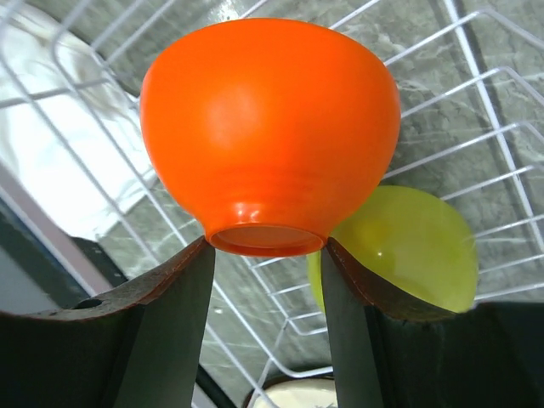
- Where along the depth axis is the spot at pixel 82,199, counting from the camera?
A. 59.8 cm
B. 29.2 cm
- B.
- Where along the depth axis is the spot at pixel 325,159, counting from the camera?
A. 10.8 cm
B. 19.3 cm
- A.
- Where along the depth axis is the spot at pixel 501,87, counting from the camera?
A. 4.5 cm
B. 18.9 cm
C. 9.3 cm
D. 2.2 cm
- B.
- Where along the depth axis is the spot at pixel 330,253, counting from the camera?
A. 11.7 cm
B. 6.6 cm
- A.
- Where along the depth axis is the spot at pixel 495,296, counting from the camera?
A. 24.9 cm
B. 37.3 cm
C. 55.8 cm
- A.
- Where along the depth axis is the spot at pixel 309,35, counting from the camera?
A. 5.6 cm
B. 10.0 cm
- B.
